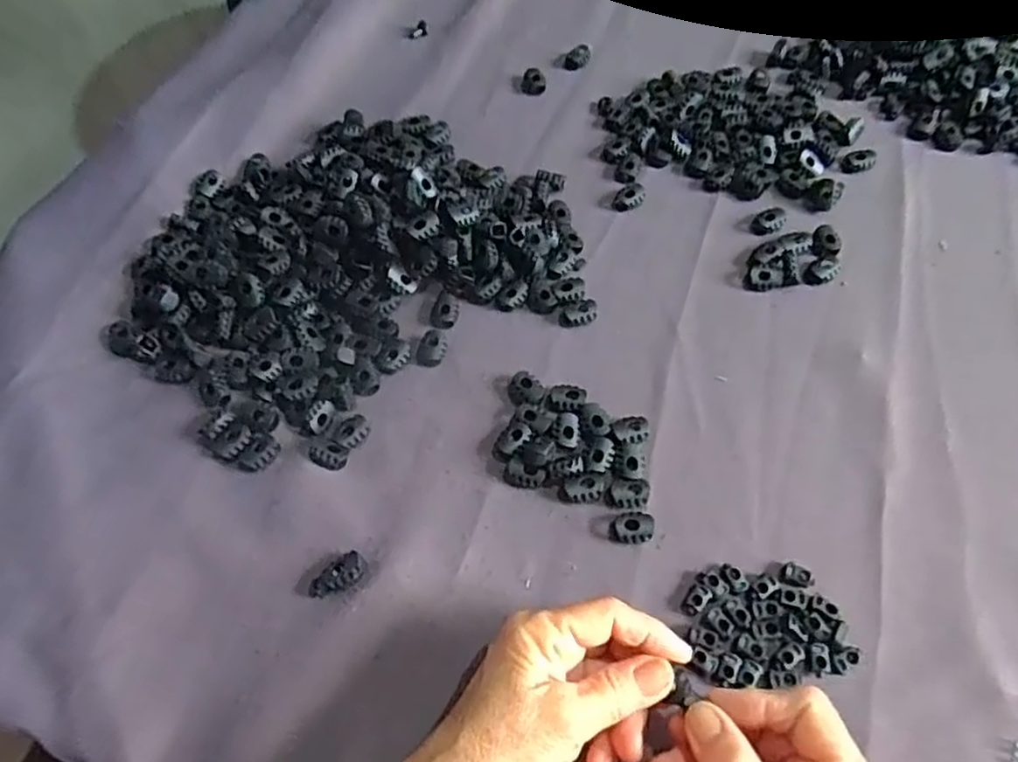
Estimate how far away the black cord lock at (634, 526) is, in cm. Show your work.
Endpoints: (608, 528), (655, 528)
True size ≈ 2.5 cm
Apparent size = 655 - 608 = 47 px
Focal length ≈ 690 px
Depth = focal length · true size / apparent size = 690 · 2.5 / 47 = 36.7 cm
